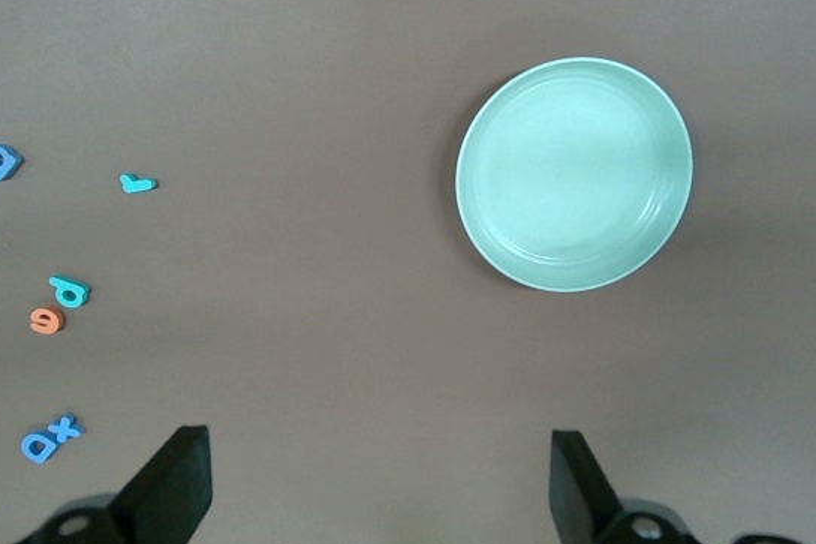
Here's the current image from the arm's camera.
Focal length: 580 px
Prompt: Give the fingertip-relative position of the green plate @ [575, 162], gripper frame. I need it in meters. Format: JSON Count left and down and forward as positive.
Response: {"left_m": -0.145, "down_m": -0.080, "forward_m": 0.347}

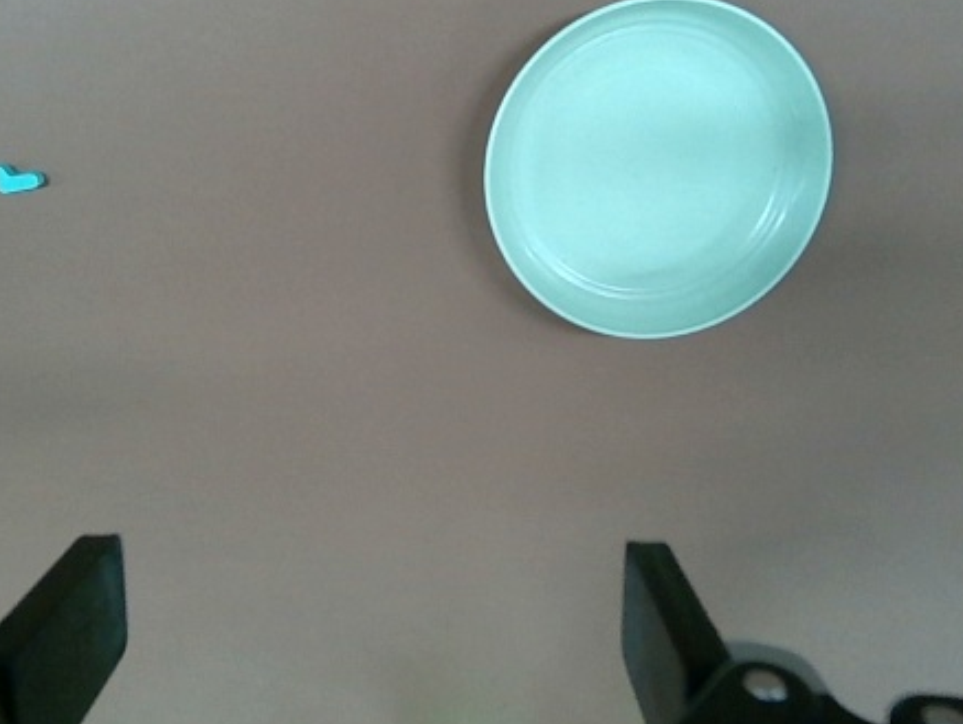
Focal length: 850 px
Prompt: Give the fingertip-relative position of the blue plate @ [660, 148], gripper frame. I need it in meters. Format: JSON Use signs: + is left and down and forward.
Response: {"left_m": -0.145, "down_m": -0.080, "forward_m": 0.347}

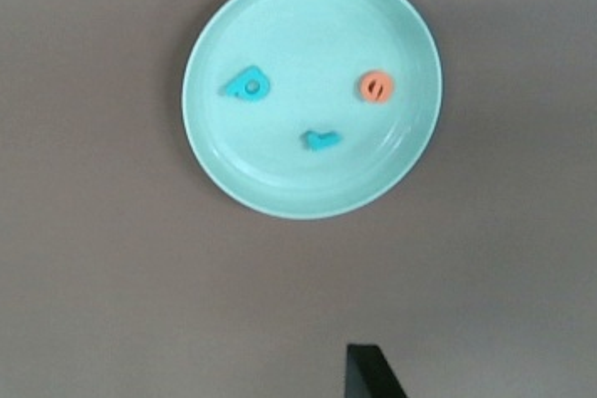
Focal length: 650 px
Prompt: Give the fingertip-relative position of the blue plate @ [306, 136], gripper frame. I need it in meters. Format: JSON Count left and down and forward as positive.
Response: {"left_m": -0.097, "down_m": -0.005, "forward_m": 0.364}

